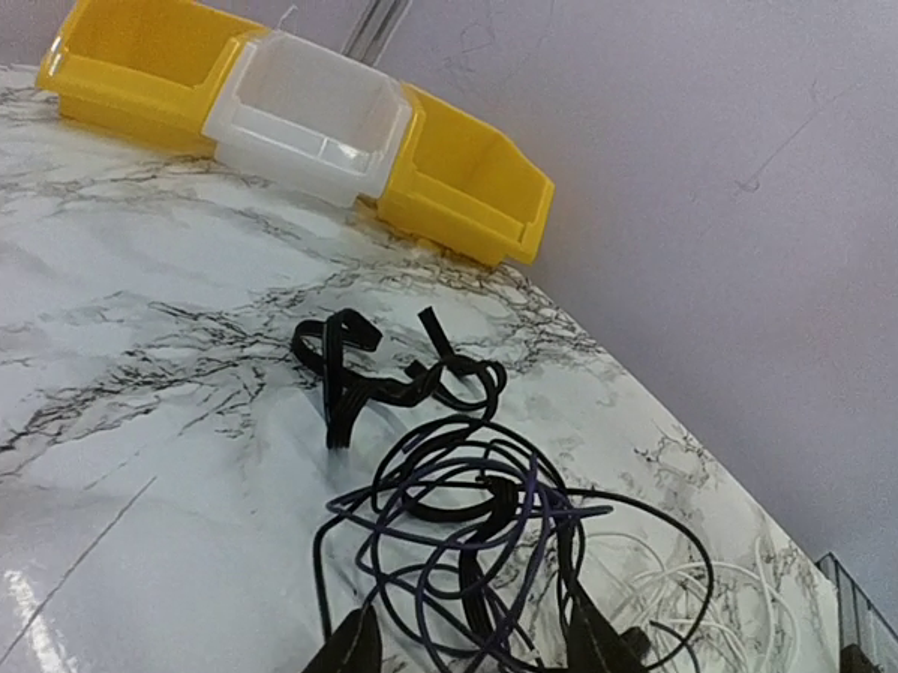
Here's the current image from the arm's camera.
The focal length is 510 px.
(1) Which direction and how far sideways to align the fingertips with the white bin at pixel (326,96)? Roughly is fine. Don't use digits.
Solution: Left thirteen centimetres.
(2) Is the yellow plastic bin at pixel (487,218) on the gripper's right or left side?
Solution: Right.
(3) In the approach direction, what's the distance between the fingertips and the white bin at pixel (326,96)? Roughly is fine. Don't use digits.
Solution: Thirty-nine centimetres.
